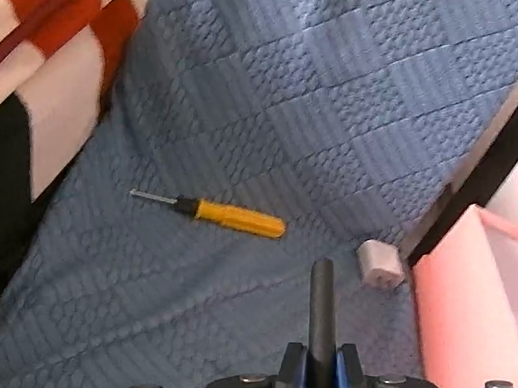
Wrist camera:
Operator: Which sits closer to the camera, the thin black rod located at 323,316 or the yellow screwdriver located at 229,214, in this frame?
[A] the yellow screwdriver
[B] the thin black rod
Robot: B
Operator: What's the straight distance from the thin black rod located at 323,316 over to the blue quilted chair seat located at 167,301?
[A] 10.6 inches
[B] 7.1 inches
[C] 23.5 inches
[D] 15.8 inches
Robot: A
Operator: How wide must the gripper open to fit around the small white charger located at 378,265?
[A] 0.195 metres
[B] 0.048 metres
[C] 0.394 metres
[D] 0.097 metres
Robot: B
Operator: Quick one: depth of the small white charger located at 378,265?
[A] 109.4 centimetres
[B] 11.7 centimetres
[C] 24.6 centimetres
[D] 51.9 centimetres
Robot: D
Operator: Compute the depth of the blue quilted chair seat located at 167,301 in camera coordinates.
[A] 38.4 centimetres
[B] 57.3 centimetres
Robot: A
